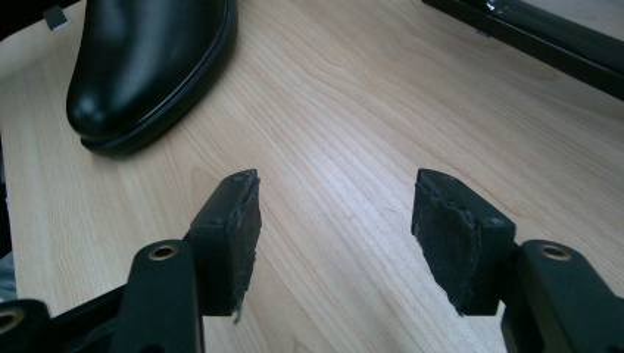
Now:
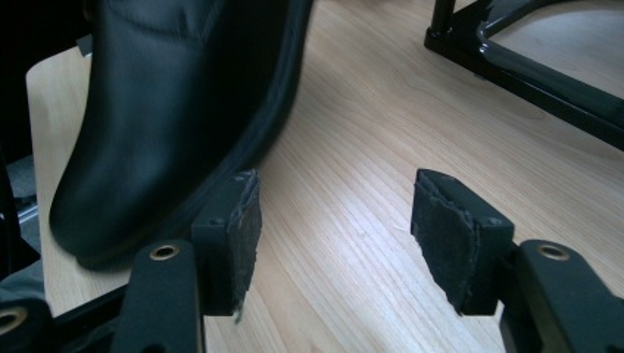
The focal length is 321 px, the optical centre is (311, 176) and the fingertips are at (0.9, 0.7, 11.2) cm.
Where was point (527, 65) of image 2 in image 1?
[538, 17]
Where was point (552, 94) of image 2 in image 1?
[567, 50]
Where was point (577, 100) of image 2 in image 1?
[595, 55]
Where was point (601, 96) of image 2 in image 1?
[621, 49]
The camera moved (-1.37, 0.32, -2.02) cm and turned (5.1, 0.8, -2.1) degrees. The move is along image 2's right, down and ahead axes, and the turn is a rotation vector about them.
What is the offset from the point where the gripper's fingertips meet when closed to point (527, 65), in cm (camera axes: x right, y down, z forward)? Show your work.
In image 1: (538, 17)
Lens distortion: small
With the camera's turn undone = (538, 17) rotated by (-5.1, -0.8, 2.1) degrees = (528, 60)
Parallax in y = 60 - 65 = -5 px, too small to triangulate
Estimated depth ≈ 24.7 cm
Right of the camera ≈ 16.8 cm
Down from the camera ≈ -8.6 cm
Offset = (right, down, depth) - fingertips = (16.8, -8.6, 24.7) - (0.9, 0.7, 11.2) = (15.9, -9.3, 13.5) cm
Between the fingers? no
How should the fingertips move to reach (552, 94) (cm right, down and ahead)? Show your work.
In image 1: (567, 50)
Lens distortion: small
With the camera's turn undone = (567, 50) rotated by (-5.1, -0.8, 2.1) degrees = (556, 92)
Parallax in x = 556 - 552 = 4 px, too small to triangulate
Estimated depth ≈ 22.7 cm
Right of the camera ≈ 17.3 cm
Down from the camera ≈ -5.8 cm
Offset = (right, down, depth) - fingertips = (17.3, -5.8, 22.7) - (0.9, 0.7, 11.2) = (16.4, -6.5, 11.5) cm
Between the fingers? no
